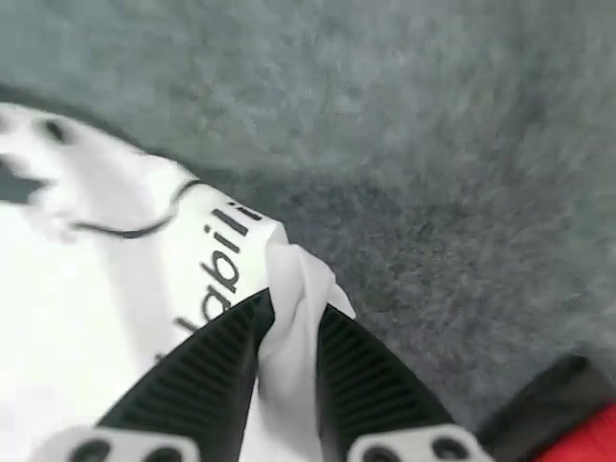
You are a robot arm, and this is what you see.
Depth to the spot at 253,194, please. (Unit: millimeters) ~169 mm
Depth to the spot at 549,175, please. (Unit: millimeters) ~184 mm
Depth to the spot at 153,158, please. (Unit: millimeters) ~147 mm
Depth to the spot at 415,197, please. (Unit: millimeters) ~178 mm
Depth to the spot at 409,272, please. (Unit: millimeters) ~183 mm
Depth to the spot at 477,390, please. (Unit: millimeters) ~198 mm
